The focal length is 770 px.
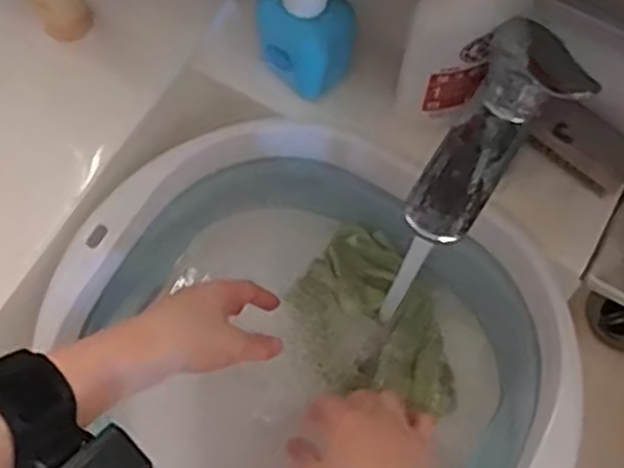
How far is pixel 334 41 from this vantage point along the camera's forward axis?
53.7 cm

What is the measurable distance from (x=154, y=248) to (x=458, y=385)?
25.6 centimetres

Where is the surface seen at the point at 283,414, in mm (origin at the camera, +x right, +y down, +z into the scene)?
(-20, 131, 560)

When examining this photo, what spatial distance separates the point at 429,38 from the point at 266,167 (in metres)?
0.176

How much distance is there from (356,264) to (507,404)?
15.4 centimetres

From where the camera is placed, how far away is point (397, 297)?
0.541m

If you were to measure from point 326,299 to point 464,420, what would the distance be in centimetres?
13.5

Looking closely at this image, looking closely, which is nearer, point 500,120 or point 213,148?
point 500,120

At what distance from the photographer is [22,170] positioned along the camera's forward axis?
1.911 ft

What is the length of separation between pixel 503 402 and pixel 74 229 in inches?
13.20

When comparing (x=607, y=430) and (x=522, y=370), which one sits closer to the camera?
(x=522, y=370)

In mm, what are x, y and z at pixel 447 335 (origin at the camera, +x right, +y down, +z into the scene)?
(110, 82, 625)

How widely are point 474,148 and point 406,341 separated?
0.175 metres

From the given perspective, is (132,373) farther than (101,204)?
No

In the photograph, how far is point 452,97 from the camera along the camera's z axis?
536 millimetres

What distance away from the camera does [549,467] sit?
1.593 ft

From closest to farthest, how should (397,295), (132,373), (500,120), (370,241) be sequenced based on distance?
(132,373), (500,120), (397,295), (370,241)

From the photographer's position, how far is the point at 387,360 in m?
0.569

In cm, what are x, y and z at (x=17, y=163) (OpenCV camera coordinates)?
(-22.3, -5.4, 58.3)

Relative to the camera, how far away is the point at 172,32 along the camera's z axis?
0.622 meters

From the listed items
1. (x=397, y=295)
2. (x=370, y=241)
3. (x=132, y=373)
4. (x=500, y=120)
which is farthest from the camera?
(x=370, y=241)

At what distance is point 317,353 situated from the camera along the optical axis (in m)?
0.578

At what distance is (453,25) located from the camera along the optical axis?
469 mm
